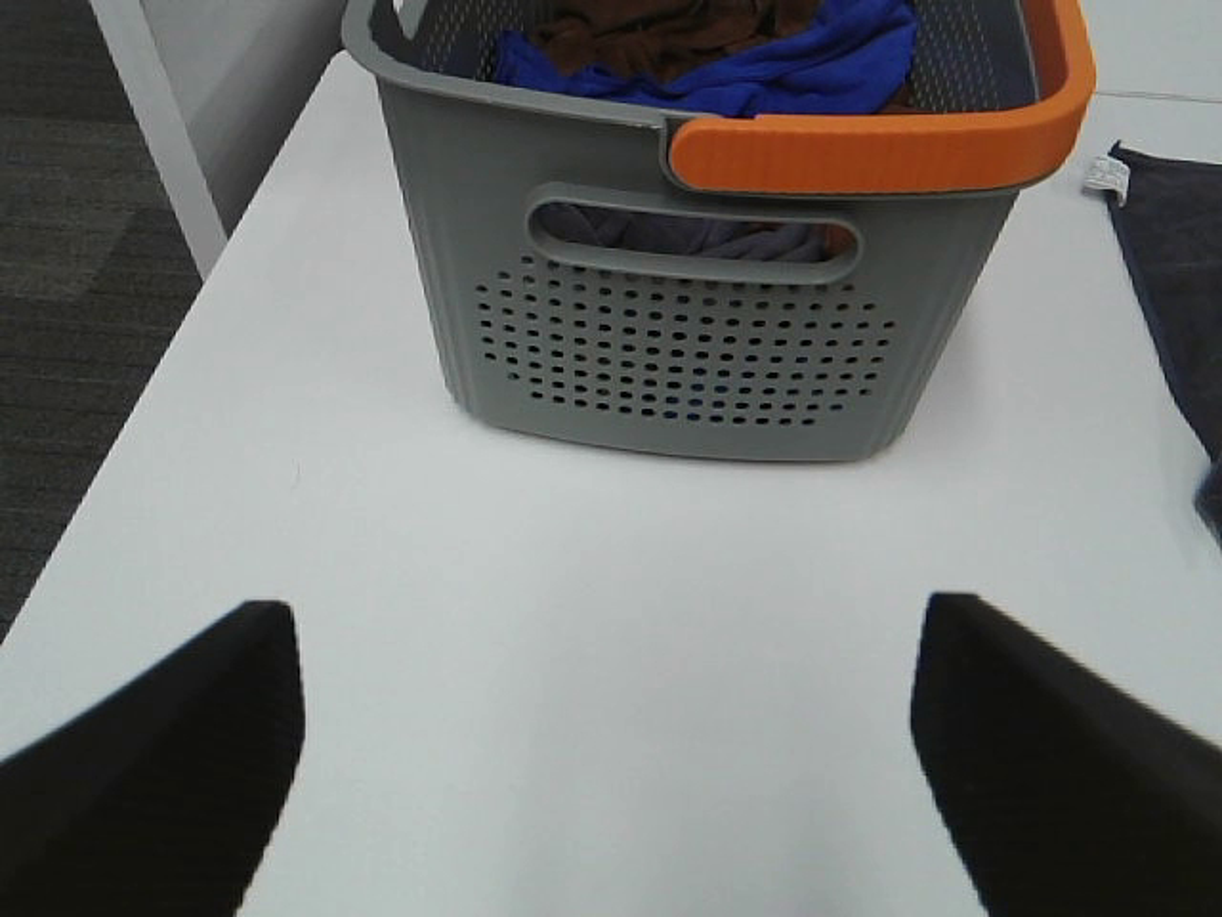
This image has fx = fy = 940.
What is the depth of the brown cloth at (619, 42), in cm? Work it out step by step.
Real size ≈ 14.4 cm
Opposite edges: (533, 42), (764, 42)
Apparent size = 764 - 533 = 231 px
Depth = focal length · real size / apparent size = 940 · 14.4 / 231 = 58.6 cm
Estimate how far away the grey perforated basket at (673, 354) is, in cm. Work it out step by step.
Real size ≈ 23.5 cm
Opposite edges: (397, 165), (928, 374)
Apparent size = √((928 - 397)² + (374 - 165)²) = 571 px
Depth = focal length · real size / apparent size = 940 · 23.5 / 571 = 38.7 cm
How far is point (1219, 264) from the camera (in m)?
0.55
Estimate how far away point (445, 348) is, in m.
0.43
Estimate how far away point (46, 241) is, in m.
1.49
